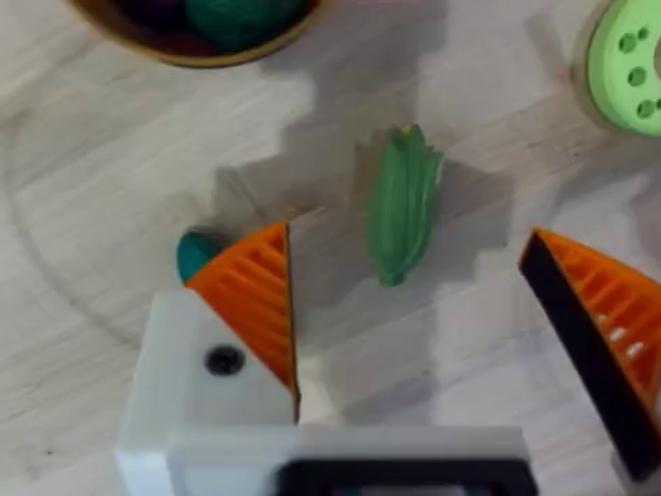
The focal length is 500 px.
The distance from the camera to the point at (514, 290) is 33.4 centimetres.
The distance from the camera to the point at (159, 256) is 31.0 centimetres.
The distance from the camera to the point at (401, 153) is 29.6 centimetres.
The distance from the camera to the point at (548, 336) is 34.2 centimetres.
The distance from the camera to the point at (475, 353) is 34.0 centimetres.
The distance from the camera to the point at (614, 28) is 29.9 centimetres.
